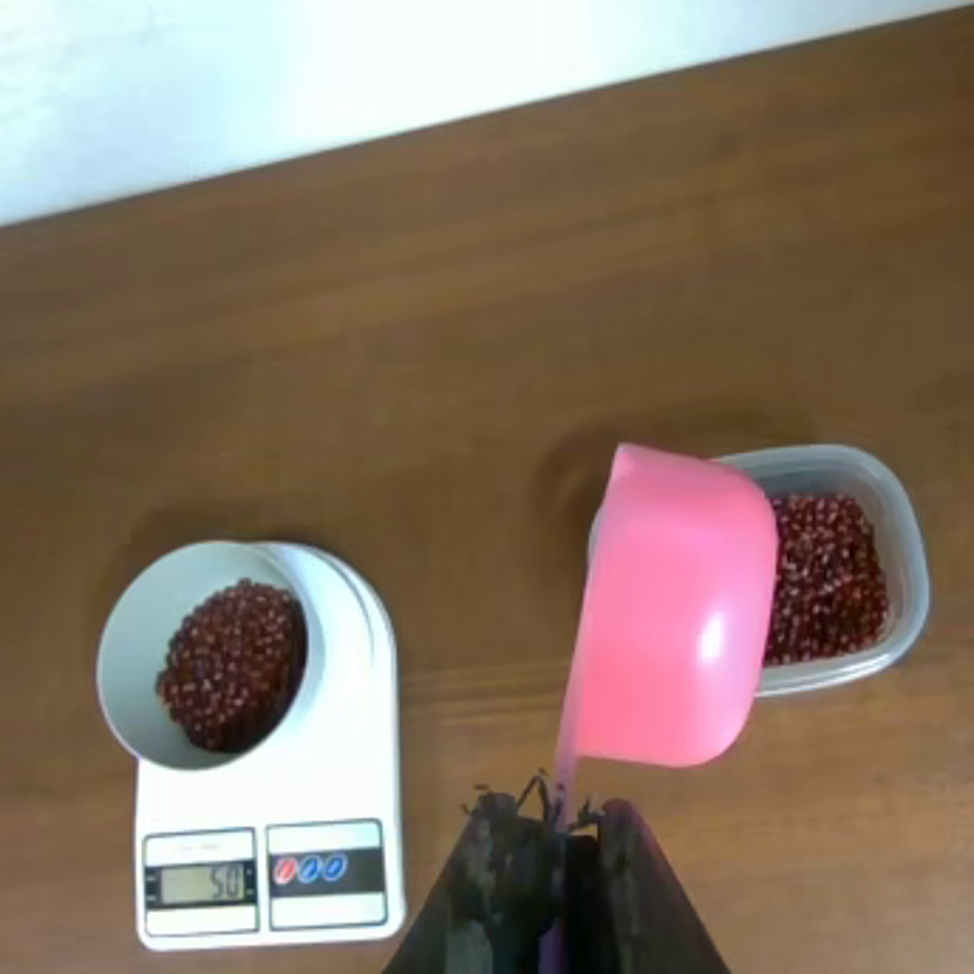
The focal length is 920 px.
Hey, how would you shift the scale at 273,825 so it ends up where the white bowl at 202,567 is? Use the camera's left/right, up/down and forward/back.
[1] right by 4 cm, up by 14 cm and back by 0 cm [2] left by 4 cm, down by 14 cm and back by 0 cm [3] right by 4 cm, down by 14 cm and back by 0 cm [4] left by 4 cm, up by 14 cm and back by 0 cm
4
In terms of width, is the scale at 273,825 larger than 20 cm?
[1] Yes [2] No
2
